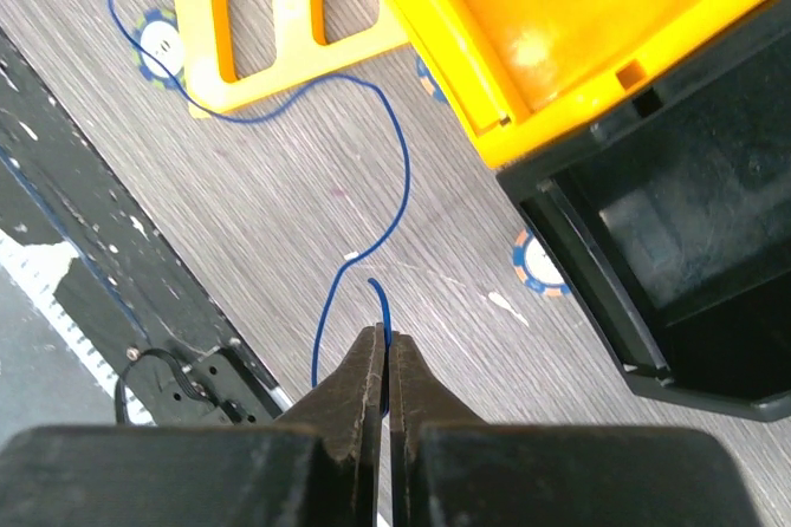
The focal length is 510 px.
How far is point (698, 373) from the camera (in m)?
0.204
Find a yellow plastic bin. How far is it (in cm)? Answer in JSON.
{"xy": [538, 62], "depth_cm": 22.5}
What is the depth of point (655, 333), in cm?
21.5
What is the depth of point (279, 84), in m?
0.249
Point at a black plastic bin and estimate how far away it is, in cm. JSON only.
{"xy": [705, 207], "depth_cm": 22.6}
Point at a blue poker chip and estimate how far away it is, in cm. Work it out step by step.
Location: (535, 266)
Edge pixels: (516, 240), (553, 295)
Size in the image = sqrt((553 - 516)**2 + (295 - 240)**2) = 66 px
Actual size ~ 3.4 cm
Distance = focal length * actual size / size in the image = 510 * 3.4 / 66 = 26.3 cm
